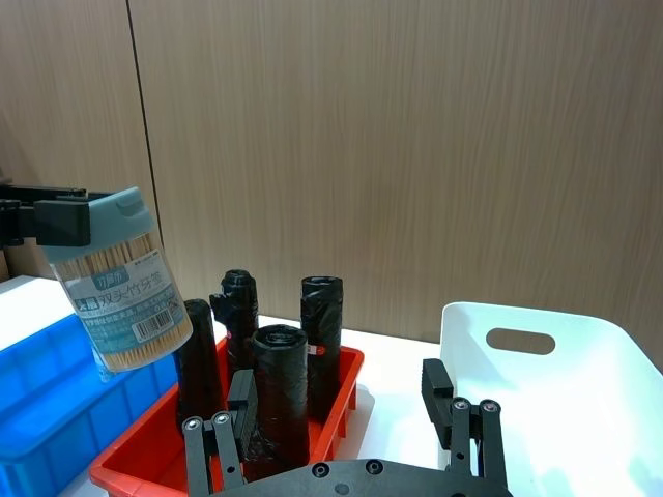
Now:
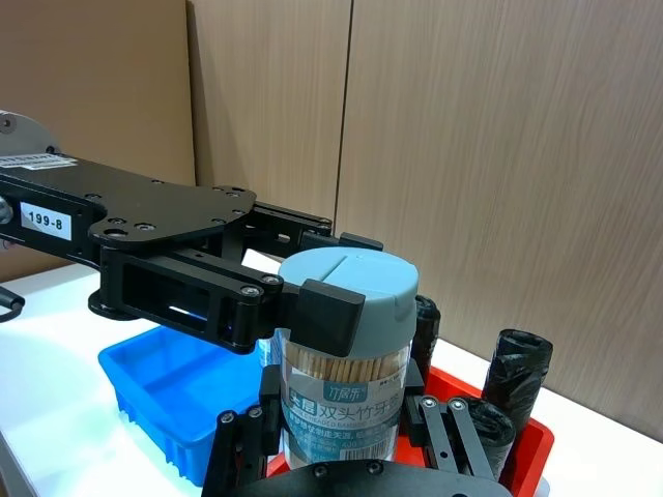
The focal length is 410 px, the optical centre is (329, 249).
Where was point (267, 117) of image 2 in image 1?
[72, 146]
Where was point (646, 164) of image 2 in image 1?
[387, 138]
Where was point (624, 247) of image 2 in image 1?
[390, 204]
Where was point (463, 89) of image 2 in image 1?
[248, 98]
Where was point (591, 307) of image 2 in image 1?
[381, 256]
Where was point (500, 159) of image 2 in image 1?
[290, 152]
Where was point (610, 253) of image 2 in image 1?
[383, 210]
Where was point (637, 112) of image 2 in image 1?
[372, 101]
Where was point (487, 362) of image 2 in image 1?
hidden
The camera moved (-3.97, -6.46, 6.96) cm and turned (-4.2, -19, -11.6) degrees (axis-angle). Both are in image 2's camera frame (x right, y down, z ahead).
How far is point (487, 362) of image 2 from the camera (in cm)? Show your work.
Match in image 1: hidden, so can't triangulate
Depth by eye ≈ 58.5 cm
